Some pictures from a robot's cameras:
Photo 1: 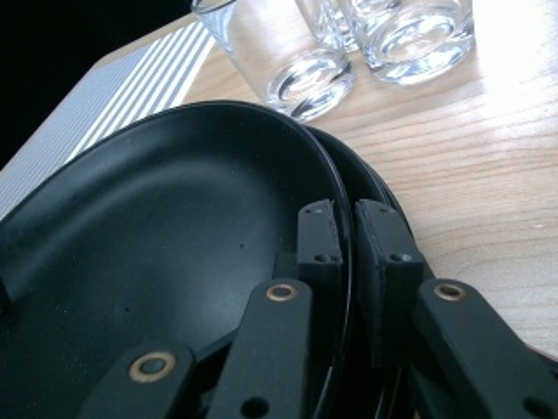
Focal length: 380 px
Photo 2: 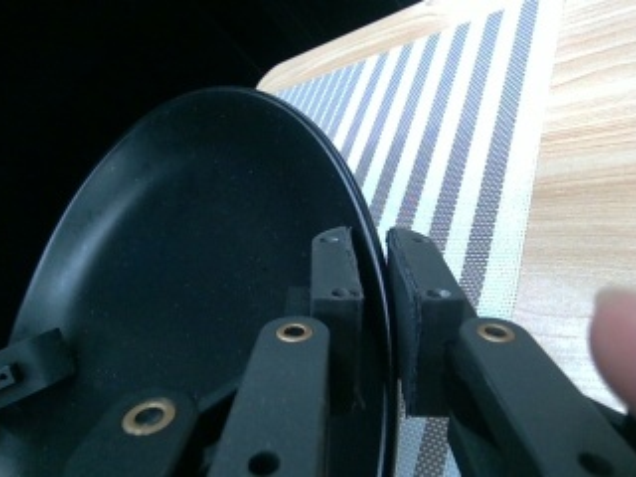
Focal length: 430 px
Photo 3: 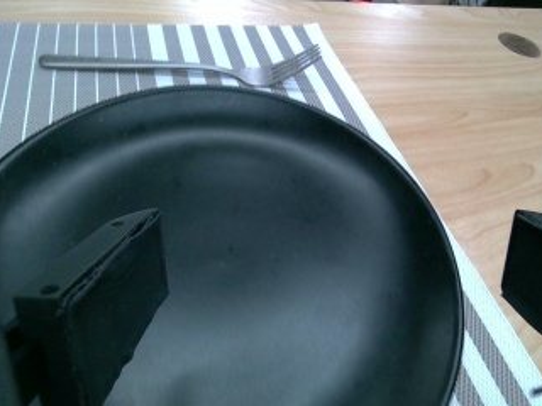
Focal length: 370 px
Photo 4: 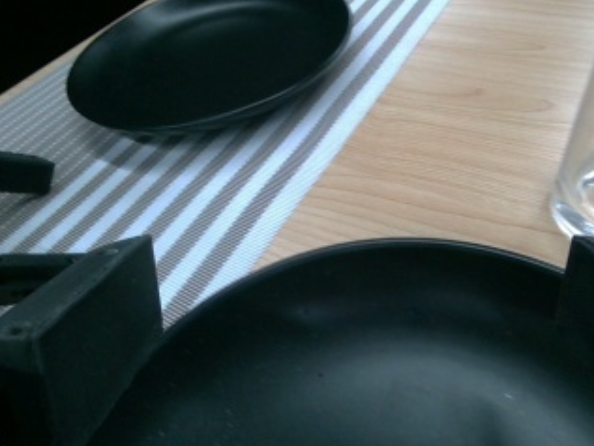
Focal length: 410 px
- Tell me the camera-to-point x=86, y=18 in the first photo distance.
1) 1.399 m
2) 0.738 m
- 1
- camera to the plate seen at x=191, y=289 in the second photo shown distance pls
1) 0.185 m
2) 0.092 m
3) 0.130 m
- 1
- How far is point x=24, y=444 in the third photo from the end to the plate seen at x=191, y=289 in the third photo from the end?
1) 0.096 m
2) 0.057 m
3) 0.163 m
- 1
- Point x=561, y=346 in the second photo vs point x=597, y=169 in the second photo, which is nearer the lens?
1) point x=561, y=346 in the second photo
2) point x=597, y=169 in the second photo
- 1
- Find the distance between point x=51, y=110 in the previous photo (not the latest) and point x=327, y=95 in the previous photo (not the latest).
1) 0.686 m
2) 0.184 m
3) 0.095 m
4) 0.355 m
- 2
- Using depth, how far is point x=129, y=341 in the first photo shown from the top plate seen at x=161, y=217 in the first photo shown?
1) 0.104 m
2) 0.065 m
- 2
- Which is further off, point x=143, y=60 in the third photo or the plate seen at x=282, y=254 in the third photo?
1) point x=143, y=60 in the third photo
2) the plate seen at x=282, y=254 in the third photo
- 1
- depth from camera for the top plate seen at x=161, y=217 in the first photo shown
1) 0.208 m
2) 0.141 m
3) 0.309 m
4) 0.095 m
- 1
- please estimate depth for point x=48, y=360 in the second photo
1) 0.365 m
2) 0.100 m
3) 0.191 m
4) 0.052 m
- 3
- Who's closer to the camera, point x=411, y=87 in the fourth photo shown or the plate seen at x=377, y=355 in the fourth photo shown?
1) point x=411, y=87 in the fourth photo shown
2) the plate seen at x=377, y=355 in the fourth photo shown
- 2
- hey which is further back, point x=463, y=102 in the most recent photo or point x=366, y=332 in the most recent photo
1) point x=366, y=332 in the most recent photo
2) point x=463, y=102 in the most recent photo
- 2
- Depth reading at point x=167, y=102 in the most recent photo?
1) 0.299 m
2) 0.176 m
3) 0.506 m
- 1
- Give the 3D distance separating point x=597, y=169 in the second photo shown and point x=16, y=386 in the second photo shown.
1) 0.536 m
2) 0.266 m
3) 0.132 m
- 2
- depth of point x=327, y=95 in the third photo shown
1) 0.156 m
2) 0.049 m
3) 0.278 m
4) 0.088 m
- 3
